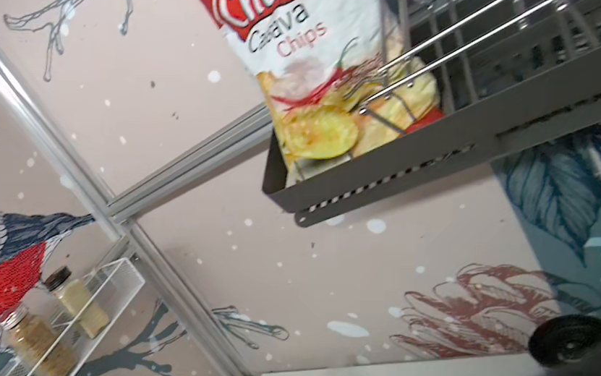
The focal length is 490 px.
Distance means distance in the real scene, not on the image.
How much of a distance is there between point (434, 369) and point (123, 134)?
573mm

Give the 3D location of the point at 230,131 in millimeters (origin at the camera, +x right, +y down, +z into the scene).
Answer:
(-97, -70, 667)

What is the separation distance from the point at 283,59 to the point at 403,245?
0.369 meters

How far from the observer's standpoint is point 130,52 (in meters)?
0.690

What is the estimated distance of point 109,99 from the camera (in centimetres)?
73.9

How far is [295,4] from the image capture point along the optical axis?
430 mm

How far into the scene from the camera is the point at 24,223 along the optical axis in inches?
28.33

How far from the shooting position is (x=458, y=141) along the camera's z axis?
0.448 metres

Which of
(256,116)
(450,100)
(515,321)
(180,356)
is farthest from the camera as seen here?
(180,356)

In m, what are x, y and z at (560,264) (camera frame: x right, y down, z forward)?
(0.290, 0.091, 0.684)

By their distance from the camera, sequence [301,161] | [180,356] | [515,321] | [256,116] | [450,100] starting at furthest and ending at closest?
[180,356], [515,321], [256,116], [301,161], [450,100]

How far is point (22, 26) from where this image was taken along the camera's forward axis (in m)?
0.709

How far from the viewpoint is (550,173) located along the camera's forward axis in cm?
64.0

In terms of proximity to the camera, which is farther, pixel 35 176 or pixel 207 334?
pixel 207 334

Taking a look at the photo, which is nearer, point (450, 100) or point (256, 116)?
point (450, 100)

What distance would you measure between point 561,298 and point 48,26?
775 mm

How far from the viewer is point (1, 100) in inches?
29.53

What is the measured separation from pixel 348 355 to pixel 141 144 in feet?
1.596

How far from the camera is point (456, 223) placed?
701 mm

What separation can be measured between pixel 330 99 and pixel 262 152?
26.7cm

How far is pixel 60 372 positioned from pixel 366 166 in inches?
18.33

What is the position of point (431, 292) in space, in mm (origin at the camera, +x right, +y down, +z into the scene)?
(173, 142, 762)

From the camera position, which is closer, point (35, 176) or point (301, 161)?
point (301, 161)
